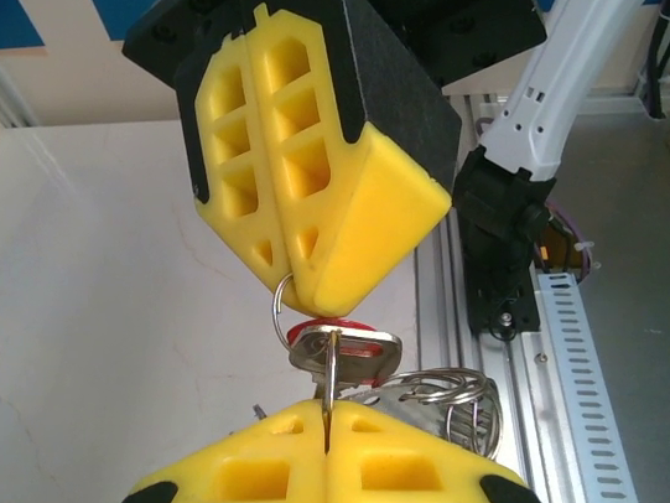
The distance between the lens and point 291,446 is 3 inches.
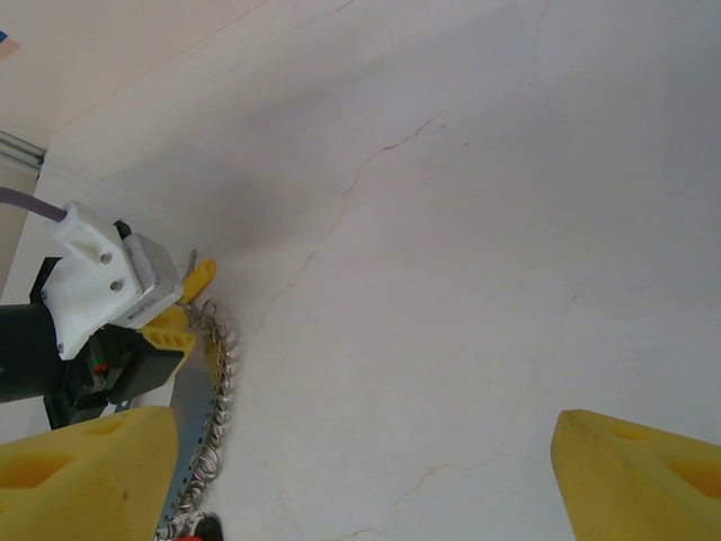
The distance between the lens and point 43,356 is 10 inches.
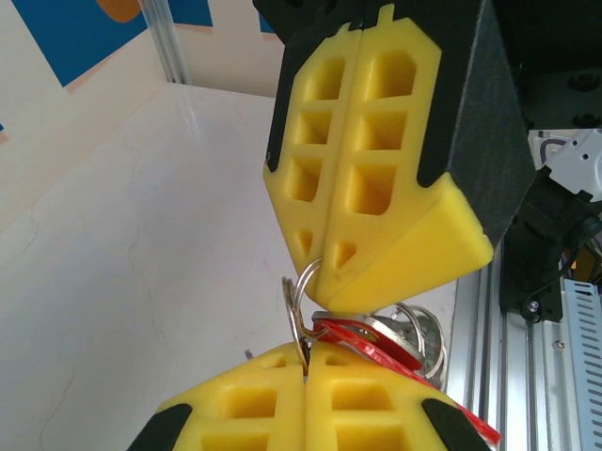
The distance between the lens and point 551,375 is 16 inches.
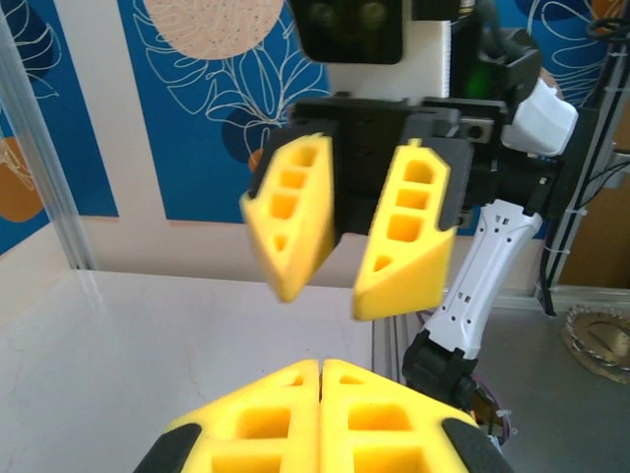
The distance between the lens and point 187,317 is 30 inches.
